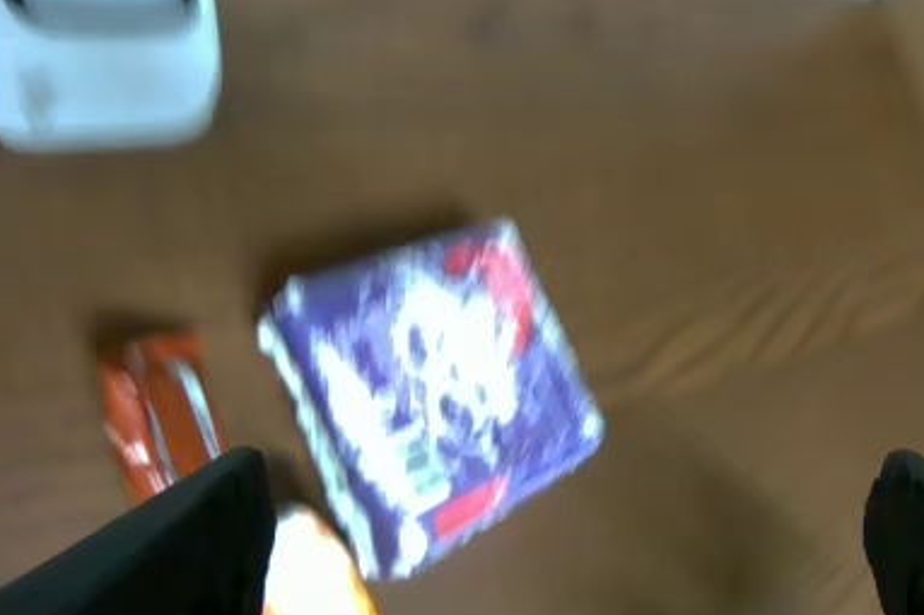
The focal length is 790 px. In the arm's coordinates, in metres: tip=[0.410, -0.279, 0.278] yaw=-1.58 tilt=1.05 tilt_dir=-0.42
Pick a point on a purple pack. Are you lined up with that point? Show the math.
Purple pack: at (411, 338)
Spot straight below the gripper: (148, 566)
Offset right in the image: about 0.077 m
Offset up in the image: about 0.093 m
Image right, in the arm's axes = (cos(yaw), sin(yaw)) = (cos(-1.58), sin(-1.58)) = (-0.009, -1.000)
Image up, in the arm's axes = (-sin(yaw), cos(yaw)) = (1.000, -0.009)
Move = offset right * image right + offset up * image up = 0.077 * (-0.009, -1.000) + 0.093 * (1.000, -0.009) = (0.092, -0.078) m
New position = tip + move = (0.410, -0.279) + (0.092, -0.078) = (0.502, -0.357) m
Distance to move = sqrt(0.092^2 + (-0.078)^2) = 0.121 m
Lined up (within 0.02 m)? 0.121 >= 0.02, so no
